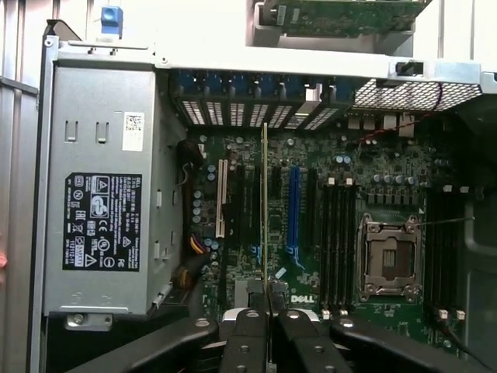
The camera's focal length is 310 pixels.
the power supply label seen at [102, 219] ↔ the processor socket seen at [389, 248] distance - 30 cm.
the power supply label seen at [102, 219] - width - 5 cm.
